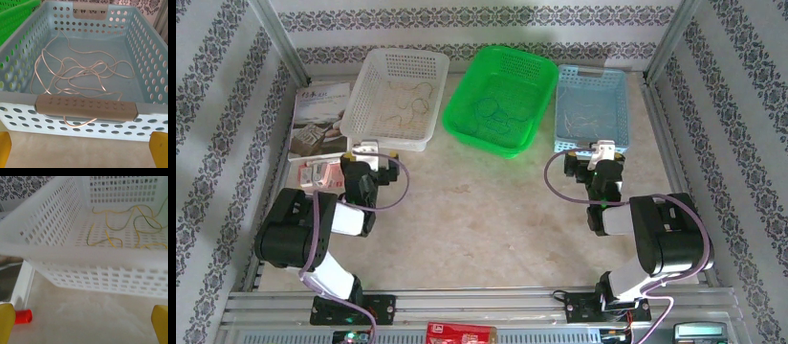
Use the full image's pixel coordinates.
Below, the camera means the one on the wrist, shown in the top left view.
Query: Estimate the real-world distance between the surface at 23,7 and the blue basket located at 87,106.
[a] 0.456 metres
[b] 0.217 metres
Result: b
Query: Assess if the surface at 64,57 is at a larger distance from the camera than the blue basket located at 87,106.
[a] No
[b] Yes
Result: b
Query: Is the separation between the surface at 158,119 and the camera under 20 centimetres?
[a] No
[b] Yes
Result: b
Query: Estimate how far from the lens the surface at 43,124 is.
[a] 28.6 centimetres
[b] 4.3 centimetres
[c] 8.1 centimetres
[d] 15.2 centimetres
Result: d
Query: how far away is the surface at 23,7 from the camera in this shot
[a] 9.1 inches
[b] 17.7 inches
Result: a
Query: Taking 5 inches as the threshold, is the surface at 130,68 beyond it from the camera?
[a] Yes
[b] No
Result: a
